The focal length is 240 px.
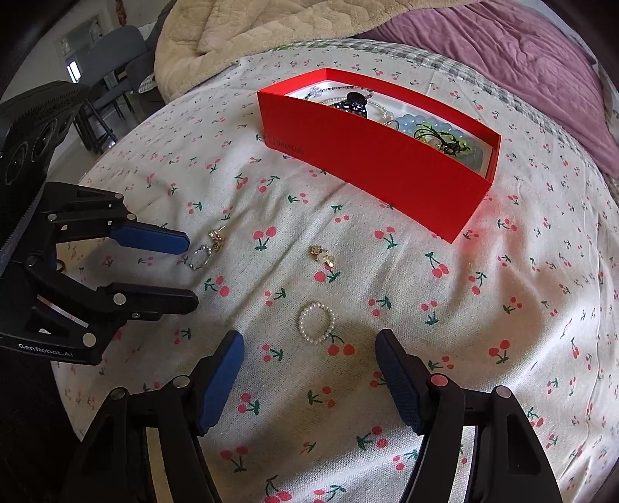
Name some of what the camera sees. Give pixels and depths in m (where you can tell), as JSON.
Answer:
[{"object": "tiny gold stud earring", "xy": [322, 254], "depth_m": 0.139}, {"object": "small white pearl-bead ring", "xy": [316, 322]}]

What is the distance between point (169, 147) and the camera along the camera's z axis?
0.216 m

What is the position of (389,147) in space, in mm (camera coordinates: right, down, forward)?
(45, -72, 119)

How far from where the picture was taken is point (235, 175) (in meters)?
0.177

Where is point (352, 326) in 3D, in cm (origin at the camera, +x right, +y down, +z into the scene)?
(2.2, 2.8, 12.0)

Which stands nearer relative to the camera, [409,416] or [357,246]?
[409,416]

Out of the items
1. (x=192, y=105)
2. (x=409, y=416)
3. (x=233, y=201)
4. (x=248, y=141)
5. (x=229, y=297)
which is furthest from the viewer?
(x=192, y=105)

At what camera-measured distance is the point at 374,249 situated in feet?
0.446

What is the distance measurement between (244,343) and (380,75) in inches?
15.14

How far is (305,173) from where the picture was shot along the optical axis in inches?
6.73

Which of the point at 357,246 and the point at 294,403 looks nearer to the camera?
the point at 294,403

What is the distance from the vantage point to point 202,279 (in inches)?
5.34

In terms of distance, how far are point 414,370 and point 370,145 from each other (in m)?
0.125

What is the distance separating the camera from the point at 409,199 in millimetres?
138

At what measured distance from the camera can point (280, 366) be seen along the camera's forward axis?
111 millimetres

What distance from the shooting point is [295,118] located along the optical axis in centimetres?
14.7

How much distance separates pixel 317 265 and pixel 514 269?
137mm

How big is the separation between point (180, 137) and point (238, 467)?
12.71 inches
